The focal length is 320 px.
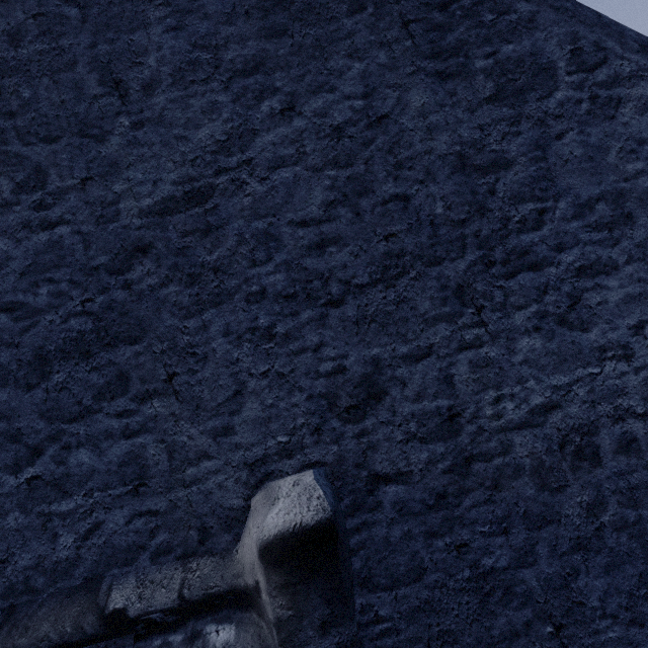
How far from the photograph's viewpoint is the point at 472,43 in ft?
6.85

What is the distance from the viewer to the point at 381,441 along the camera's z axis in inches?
75.6

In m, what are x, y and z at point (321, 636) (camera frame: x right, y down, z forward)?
(-0.01, 1.56, 1.61)

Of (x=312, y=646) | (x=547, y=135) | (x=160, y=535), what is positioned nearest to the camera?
(x=312, y=646)

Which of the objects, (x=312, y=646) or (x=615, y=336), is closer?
(x=312, y=646)

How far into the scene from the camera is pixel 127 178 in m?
2.03

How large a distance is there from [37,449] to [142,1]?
2887 millimetres

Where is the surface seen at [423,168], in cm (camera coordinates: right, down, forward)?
(62, -97, 203)

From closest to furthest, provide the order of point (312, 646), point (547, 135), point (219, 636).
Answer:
point (312, 646) < point (219, 636) < point (547, 135)

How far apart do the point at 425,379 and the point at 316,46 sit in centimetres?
223

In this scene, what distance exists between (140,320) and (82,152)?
1141 mm

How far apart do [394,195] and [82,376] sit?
7.20 feet

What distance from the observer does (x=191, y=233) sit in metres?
2.01

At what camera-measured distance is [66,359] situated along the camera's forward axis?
6.40 feet

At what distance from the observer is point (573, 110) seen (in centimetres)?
205

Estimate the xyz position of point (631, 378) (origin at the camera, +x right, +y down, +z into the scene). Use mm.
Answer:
(1839, 324, 1938)

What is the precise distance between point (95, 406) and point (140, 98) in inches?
76.6

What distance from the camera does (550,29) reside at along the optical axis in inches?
82.4

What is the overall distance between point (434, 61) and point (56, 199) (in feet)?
8.37

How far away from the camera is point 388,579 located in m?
1.88

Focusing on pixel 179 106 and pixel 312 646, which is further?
pixel 179 106

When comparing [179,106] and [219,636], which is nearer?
[219,636]

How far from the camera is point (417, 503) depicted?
1905 millimetres
